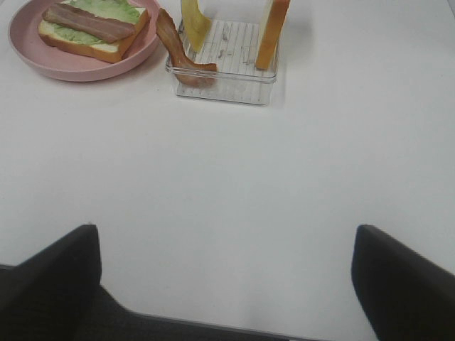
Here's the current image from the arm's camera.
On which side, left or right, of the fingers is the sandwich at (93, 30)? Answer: The answer is left.
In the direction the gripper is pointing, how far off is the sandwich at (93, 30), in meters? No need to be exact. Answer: About 0.40 m along the axis.
